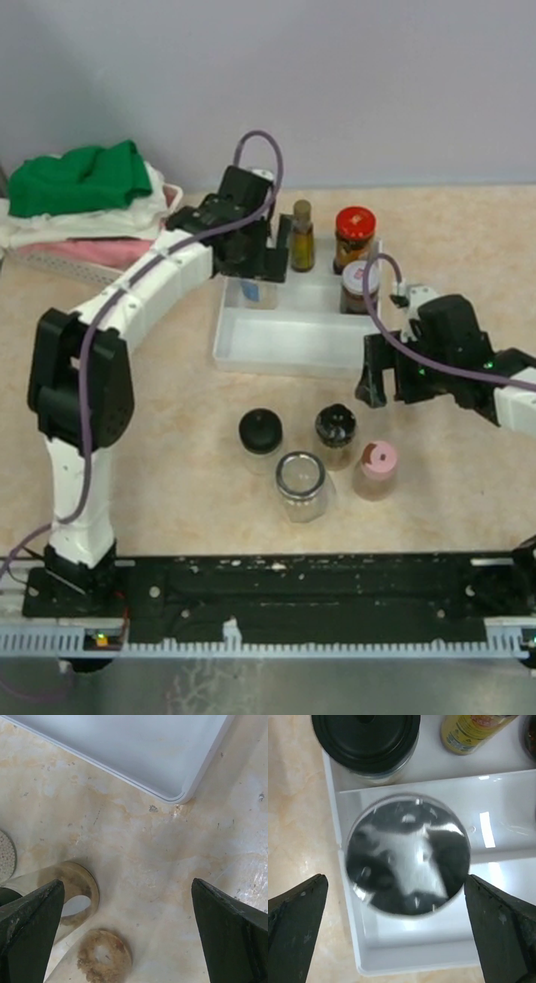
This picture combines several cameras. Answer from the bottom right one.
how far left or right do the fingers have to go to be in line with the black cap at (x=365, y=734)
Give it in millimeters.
16 mm left
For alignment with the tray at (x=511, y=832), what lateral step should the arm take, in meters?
0.124 m right
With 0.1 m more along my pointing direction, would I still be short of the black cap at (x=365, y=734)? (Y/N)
N
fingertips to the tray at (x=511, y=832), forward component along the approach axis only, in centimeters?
Approx. 9.7 cm
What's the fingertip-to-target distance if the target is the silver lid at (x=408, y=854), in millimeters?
Approx. 47 mm
